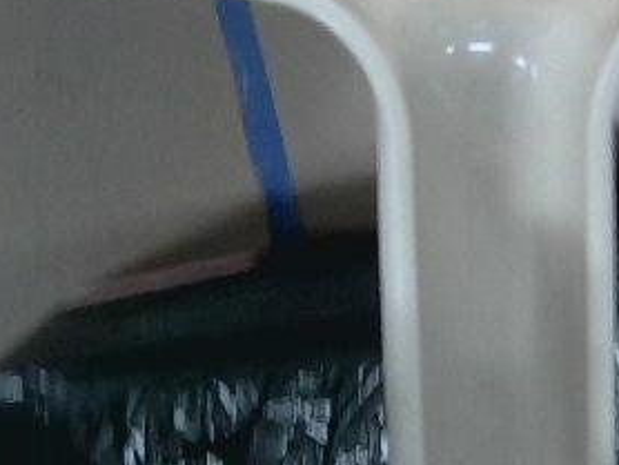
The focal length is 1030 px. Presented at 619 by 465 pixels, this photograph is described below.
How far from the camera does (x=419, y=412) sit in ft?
0.446

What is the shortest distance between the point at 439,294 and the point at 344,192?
0.189m

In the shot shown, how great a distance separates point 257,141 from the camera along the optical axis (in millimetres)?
321

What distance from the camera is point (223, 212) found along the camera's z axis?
1.071ft

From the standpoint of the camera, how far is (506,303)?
13.6cm

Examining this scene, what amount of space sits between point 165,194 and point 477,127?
0.201 metres

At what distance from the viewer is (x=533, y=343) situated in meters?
0.135

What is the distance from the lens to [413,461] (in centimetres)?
13.6

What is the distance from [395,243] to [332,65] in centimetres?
19.1

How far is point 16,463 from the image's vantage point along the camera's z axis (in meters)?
0.298

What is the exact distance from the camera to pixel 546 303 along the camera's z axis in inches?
5.29

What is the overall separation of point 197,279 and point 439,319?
0.587ft

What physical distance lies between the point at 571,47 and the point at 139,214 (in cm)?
21.2

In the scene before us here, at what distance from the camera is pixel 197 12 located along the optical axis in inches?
12.54

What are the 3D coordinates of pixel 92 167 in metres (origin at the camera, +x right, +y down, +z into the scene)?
(-0.065, -0.019, 0.323)

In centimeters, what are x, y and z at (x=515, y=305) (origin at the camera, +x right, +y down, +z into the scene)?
(2.7, 1.0, 13.5)

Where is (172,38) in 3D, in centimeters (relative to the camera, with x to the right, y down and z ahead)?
(-4.0, -5.7, 32.0)

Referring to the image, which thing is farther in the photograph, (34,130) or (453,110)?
(34,130)

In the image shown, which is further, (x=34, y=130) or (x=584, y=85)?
(x=34, y=130)
